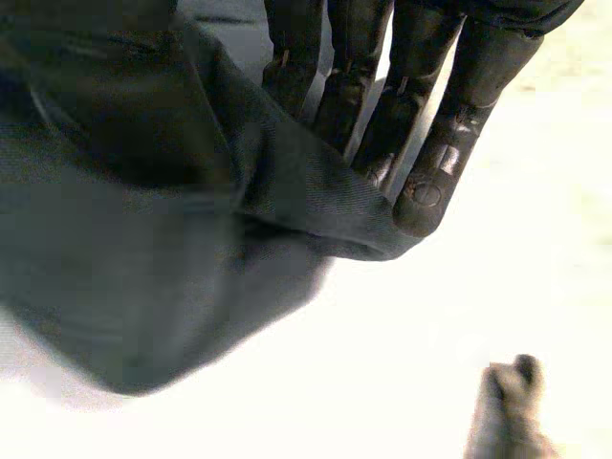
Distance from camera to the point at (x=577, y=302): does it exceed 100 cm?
no
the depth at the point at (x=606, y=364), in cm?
roughly 56.0 cm
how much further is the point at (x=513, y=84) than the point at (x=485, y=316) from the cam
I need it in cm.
roughly 15.2 cm
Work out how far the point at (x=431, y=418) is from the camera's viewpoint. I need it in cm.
roughly 25.9 cm
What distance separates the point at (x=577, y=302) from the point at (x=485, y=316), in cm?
roughly 26.3 cm
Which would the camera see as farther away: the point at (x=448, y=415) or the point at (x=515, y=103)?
the point at (x=515, y=103)
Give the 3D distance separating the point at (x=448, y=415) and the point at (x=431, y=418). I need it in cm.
roughly 2.7 cm
